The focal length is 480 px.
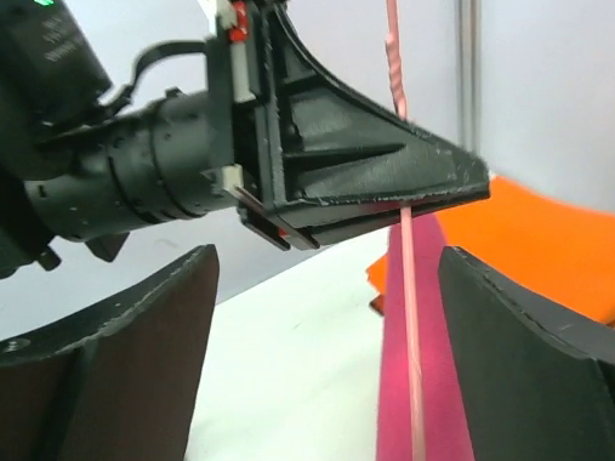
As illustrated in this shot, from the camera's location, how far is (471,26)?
764mm

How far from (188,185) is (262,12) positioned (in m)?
0.096

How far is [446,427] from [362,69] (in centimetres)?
63.7

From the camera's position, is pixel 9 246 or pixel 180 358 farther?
pixel 9 246

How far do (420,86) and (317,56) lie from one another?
21.1 centimetres

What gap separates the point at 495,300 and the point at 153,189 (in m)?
0.167

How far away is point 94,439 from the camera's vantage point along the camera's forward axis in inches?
3.20

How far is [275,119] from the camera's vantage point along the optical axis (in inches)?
8.29

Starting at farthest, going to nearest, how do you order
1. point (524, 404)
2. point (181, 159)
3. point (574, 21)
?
point (574, 21)
point (181, 159)
point (524, 404)

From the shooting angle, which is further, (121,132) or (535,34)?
(535,34)

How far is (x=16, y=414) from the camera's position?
0.205 ft

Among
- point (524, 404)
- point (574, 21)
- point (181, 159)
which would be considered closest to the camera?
point (524, 404)

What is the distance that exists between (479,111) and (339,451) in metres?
0.605

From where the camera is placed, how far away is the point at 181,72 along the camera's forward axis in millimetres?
647

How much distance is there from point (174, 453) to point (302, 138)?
0.471 feet

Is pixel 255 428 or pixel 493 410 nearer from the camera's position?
pixel 493 410

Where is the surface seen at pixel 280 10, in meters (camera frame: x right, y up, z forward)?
(-0.014, 0.113, 0.239)

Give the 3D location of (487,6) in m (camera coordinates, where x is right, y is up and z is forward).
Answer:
(0.274, 0.345, 0.700)

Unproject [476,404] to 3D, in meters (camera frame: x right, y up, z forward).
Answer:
(0.044, -0.046, 0.121)

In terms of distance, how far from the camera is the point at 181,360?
0.399 ft

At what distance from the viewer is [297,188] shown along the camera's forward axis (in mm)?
209

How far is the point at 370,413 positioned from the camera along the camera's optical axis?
24.77 inches

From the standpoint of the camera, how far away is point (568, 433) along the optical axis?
7.5 cm
